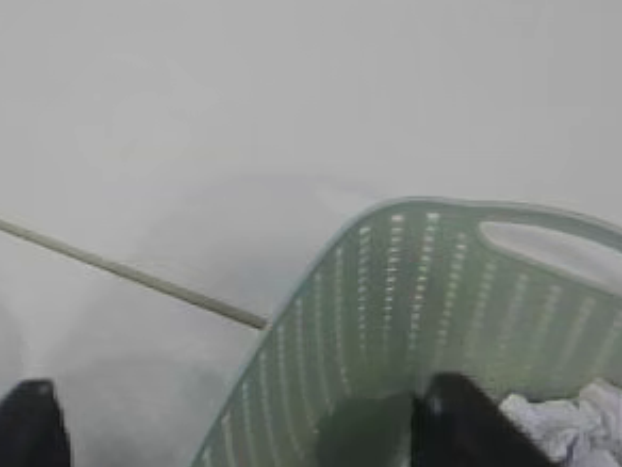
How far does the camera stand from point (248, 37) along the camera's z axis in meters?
0.516

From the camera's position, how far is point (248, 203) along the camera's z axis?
1.487 feet

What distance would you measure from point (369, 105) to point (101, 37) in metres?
0.140

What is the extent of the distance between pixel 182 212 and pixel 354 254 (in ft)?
0.424

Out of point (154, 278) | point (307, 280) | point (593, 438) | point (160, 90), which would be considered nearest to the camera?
point (307, 280)

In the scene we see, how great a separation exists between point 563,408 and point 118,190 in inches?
8.18

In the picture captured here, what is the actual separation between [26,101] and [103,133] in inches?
1.74

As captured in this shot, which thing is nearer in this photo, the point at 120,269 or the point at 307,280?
the point at 307,280

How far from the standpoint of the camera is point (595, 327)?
0.356 meters

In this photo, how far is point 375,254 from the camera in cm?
35.1

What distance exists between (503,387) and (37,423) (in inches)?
12.11

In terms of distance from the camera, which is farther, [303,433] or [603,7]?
[603,7]

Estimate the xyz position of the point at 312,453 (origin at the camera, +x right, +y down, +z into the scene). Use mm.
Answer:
(0, 77, 372)

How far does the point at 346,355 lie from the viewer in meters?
0.372

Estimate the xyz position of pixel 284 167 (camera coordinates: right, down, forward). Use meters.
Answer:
(-0.012, -0.030, 0.465)

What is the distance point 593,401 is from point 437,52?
20.7cm

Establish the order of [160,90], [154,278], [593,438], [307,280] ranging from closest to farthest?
[307,280] < [593,438] < [154,278] < [160,90]

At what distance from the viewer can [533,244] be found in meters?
0.437

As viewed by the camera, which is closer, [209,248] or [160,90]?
[209,248]

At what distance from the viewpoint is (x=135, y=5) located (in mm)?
529

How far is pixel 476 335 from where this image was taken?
38.1cm

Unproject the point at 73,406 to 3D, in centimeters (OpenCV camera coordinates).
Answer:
(-9.0, 6.5, 39.5)

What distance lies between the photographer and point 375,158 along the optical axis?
469 mm
